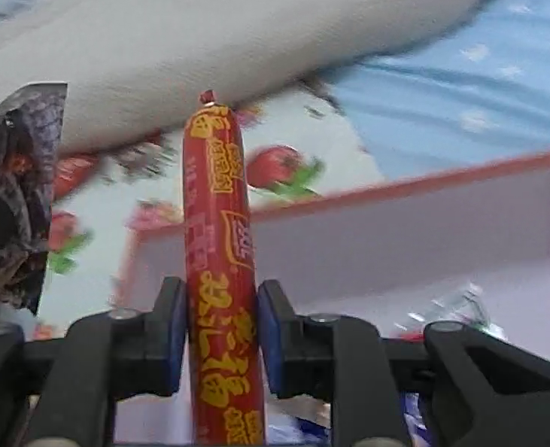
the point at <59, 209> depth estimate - 60.9cm.
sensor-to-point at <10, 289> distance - 17.1cm.
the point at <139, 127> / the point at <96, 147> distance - 6.0cm.
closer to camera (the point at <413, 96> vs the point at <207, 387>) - The point at <207, 387>.
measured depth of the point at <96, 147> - 65.7cm.
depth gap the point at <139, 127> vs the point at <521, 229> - 24.3cm.
